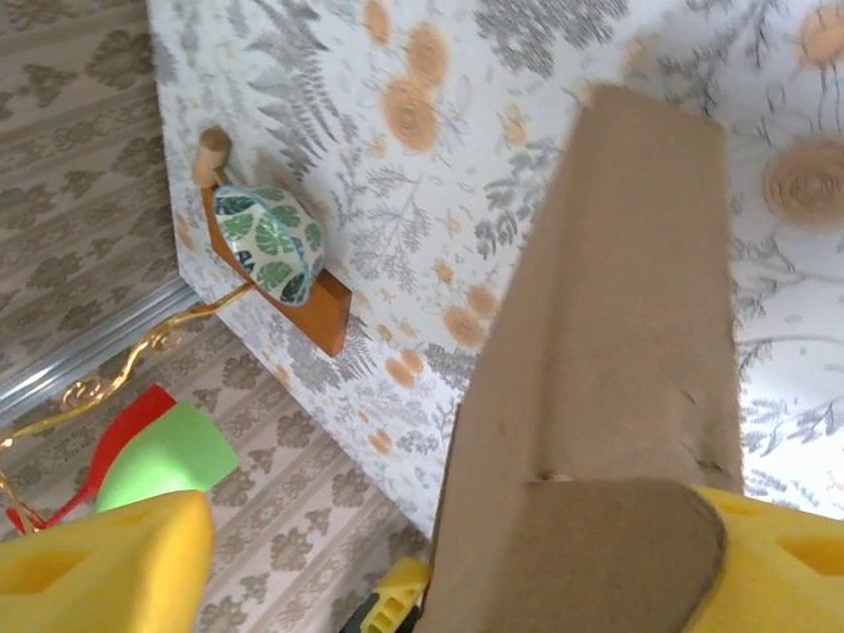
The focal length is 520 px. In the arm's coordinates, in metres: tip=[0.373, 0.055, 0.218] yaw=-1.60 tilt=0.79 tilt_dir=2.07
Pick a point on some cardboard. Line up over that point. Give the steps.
Cardboard: pixel (604, 379)
Where the gripper would land: (595, 321)
Offset right in the image ≈ 0.009 m
Offset up in the image ≈ -0.005 m
Image right, in the arm's axes = (cos(yaw), sin(yaw)) = (cos(-1.60), sin(-1.60)) = (-0.029, -1.000)
Image up, in the arm's axes = (-sin(yaw), cos(yaw)) = (1.000, -0.029)
Move = offset right · image right + offset up · image up = 0.009 · (-0.029, -1.000) + (-0.005) · (1.000, -0.029) = (-0.005, -0.009) m
Goal = tip + move = (0.373, 0.055) + (-0.005, -0.009) = (0.368, 0.046) m
Length of the move = √((-0.005)² + (-0.009)²) = 0.010 m
Lined up before moving (within 0.02 m)? 0.010 < 0.02, so yes
